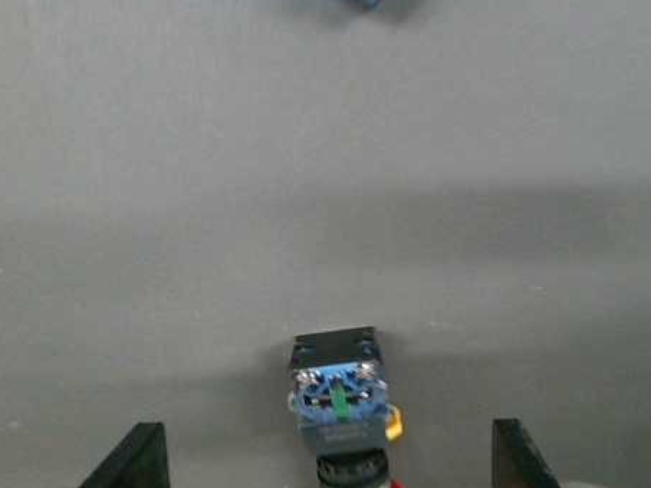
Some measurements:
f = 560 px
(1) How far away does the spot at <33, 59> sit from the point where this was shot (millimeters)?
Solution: About 206mm
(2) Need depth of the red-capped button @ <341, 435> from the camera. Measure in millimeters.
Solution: About 211mm
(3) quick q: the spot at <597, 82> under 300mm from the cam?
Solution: Yep
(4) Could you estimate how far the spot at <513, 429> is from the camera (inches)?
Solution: About 5.4in
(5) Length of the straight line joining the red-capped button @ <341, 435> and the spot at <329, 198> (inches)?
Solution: About 3.6in
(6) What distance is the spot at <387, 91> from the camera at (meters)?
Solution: About 0.206m
